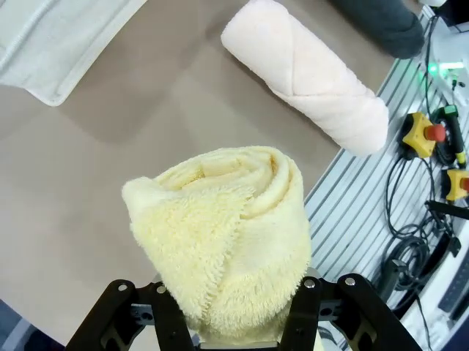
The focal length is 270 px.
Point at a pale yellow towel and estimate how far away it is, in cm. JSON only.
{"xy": [228, 227], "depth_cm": 9.3}
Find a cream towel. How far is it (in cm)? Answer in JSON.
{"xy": [308, 73], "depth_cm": 25.0}
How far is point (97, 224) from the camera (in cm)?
28.6
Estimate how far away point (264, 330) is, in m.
0.093
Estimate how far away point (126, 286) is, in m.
0.099
